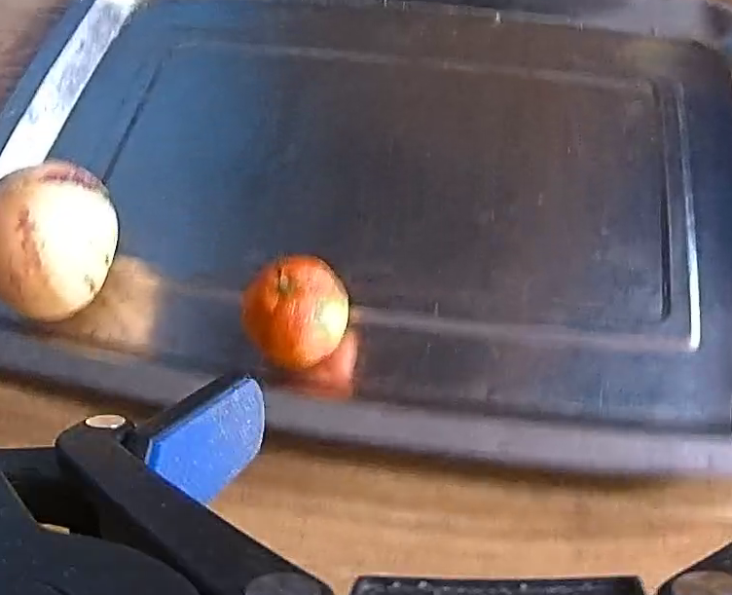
1. Straight-line distance, the point at (513, 340) to the small tangerine located at (293, 309)? Tell me briefly.
6.5cm or so.
2. Need depth of the small tangerine located at (293, 309) from the camera. Answer in a sentence.
Its depth is about 19.9cm.
3. The point at (404, 101) vs the point at (513, 340), which is nearer the lens? Tell me briefly.
the point at (513, 340)
4. The point at (676, 549) or the point at (450, 134), farther from camera? Answer in a sentence.
The point at (450, 134) lies farther out.
